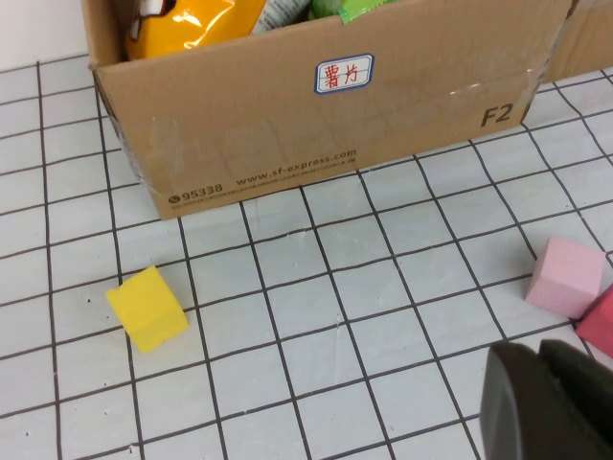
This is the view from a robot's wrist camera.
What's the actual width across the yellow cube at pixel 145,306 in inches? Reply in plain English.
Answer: roughly 1.4 in
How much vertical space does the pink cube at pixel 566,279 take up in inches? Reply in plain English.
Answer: It's 1.4 in tall.
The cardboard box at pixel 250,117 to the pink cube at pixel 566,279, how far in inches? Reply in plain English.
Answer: Just about 9.0 in.
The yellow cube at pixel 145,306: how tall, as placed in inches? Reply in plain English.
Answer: I'd say 1.4 in.
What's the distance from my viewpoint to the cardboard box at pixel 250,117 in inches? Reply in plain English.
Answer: Its depth is about 14.6 in.
